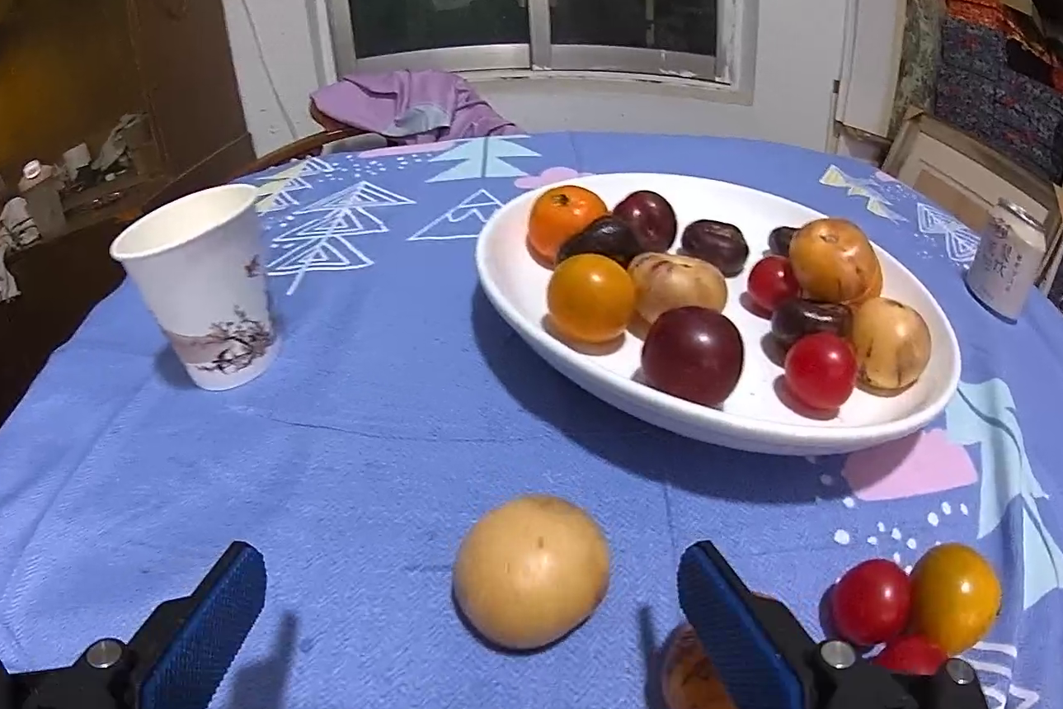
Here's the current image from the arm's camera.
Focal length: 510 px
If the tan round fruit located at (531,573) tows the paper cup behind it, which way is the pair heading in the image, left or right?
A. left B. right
B
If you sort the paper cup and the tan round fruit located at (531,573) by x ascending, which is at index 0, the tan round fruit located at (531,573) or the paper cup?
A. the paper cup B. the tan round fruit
A
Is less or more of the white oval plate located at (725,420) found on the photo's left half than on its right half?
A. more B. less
B
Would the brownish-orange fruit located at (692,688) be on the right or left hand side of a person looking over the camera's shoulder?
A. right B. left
A
